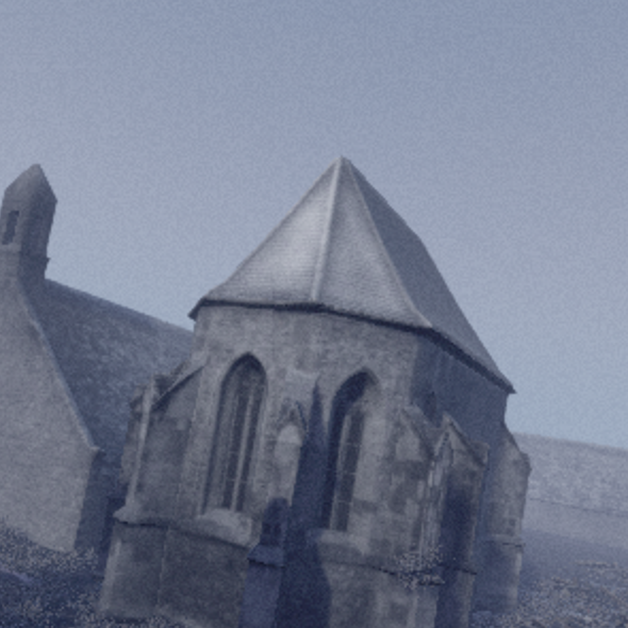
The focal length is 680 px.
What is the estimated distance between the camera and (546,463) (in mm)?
68620

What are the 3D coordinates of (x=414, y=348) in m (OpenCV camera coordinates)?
(2.21, 0.83, 15.71)

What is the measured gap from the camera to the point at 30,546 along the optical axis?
1993 cm

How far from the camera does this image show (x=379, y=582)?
14425mm

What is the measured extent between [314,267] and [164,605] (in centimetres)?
831

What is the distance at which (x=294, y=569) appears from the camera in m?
13.9

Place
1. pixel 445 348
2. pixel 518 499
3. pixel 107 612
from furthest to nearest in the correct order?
pixel 518 499 → pixel 445 348 → pixel 107 612

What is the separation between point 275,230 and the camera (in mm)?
17198

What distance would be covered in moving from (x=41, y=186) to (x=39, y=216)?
3.85 ft

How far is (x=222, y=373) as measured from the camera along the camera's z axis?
15356 millimetres

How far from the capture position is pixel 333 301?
1499 centimetres

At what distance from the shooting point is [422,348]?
1595cm

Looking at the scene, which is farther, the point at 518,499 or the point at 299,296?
the point at 518,499

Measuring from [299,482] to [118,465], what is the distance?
31.6ft

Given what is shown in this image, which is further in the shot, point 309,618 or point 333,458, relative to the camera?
point 333,458

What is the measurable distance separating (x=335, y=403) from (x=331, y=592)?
405 centimetres

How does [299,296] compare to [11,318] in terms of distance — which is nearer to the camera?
[299,296]

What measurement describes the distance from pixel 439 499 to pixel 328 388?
10.8 ft

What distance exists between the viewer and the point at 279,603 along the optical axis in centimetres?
1376

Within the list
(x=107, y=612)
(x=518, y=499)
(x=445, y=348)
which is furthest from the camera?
(x=518, y=499)

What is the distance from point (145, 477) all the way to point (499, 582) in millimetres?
14130

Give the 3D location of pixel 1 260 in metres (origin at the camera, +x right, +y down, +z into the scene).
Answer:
(-11.77, -1.93, 24.83)

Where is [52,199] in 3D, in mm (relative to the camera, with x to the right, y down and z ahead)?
(-10155, -4350, 25862)
